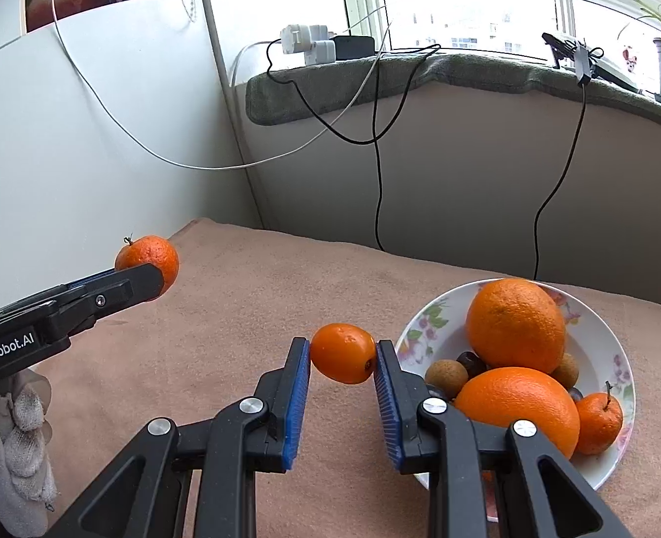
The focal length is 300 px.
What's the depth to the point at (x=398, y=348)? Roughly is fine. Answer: 19 cm
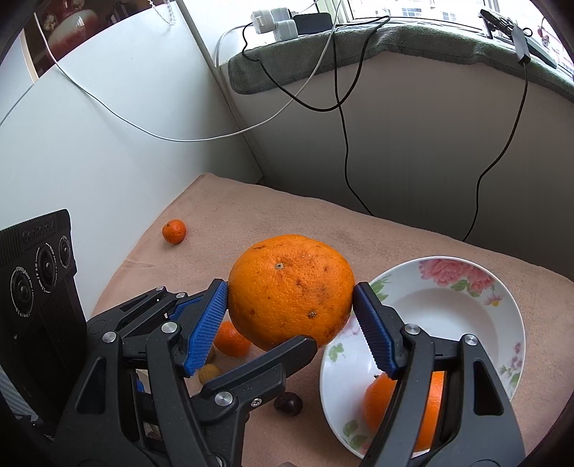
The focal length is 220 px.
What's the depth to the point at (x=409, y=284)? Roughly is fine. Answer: 16 cm
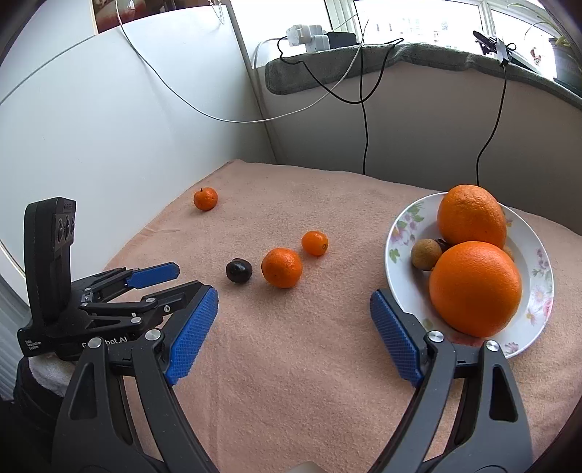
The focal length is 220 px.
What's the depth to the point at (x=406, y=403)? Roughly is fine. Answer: 10 cm
